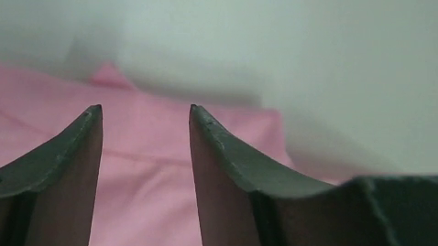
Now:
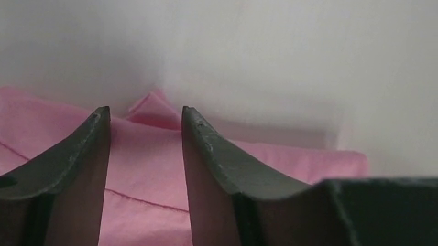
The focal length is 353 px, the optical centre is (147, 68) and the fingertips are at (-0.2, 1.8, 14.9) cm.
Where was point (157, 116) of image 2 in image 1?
[112, 81]
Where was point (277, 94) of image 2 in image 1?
[207, 65]
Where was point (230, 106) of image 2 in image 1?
[170, 74]
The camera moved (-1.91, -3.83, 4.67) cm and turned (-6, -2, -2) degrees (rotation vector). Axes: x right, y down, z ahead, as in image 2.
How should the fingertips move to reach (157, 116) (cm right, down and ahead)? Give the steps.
Same point in image 1: (112, 81)
Lens distortion: small
Without the rotation = (112, 81) rotated by (6, 2, 2) degrees = (125, 43)
Parallax in y = 43 - 116 = -73 px
Pixels from centre = 43 - 68 = -25 px
Depth = (focal length * move down - pixels from centre * move ahead) / parallax = (353 * (-3.83) - (-25) * 4.67) / (-73) = (-1351.99 - (-116.75)) / (-73) = -1235.24 / (-73) = 16.9 cm
Right of the camera = (x - centre x) * depth / focal length = (157 - 147) * 16.9 / 353 = 0.5 cm
Down from the camera = (y - centre y) * depth / focal length = (116 - 68) * 16.9 / 353 = 2.3 cm
Offset = (right, down, depth) - fingertips = (0.5, 2.3, 16.9) - (-0.2, 1.8, 14.9) = (0.7, 0.5, 2.0) cm
Between the fingers? maybe
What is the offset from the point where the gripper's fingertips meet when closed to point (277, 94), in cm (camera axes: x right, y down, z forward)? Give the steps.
Same point in image 1: (207, 65)
Lens distortion: small
Without the rotation = (207, 65) rotated by (6, 2, 2) degrees = (221, 30)
Parallax in y = 30 - 94 = -64 px
Pixels from centre = 30 - 68 = -38 px
Depth = (focal length * move down - pixels from centre * move ahead) / parallax = (353 * (-3.83) - (-38) * 4.67) / (-64) = (-1351.99 - (-177.46)) / (-64) = -1174.53 / (-64) = 18.4 cm
Right of the camera = (x - centre x) * depth / focal length = (277 - 147) * 18.4 / 353 = 6.8 cm
Down from the camera = (y - centre y) * depth / focal length = (94 - 68) * 18.4 / 353 = 1.4 cm
Offset = (right, down, depth) - fingertips = (6.8, 1.4, 18.4) - (-0.2, 1.8, 14.9) = (7.0, -0.4, 3.5) cm
Between the fingers? no
